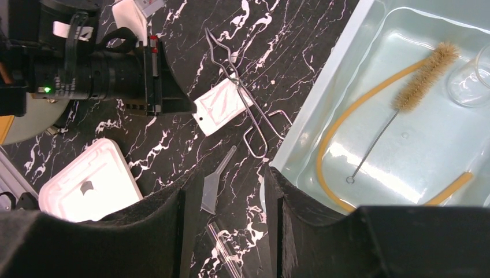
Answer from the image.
<question>With a gradient filter shading the lower part of the frame, which of the tan rubber tube located at (463, 179) or the tan bristle brush located at (443, 57) receives heavier shading? Format: JSON</question>
<answer>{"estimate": "the tan rubber tube"}</answer>
<question>Is the gripper's left side, from the camera's view, the side facing the tan rubber tube located at (463, 179)? Format: JSON</question>
<answer>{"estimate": "no"}</answer>
